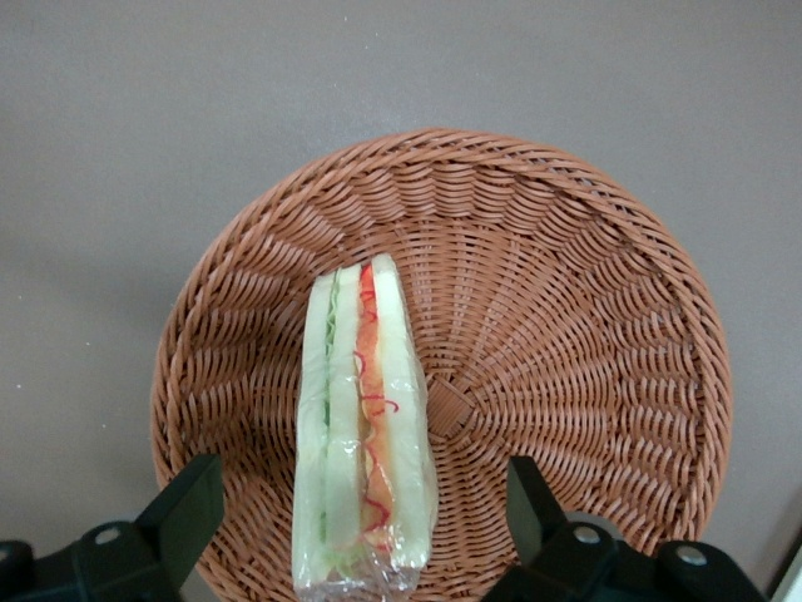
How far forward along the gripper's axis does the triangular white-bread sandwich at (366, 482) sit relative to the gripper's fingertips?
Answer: About 0.7 inches.
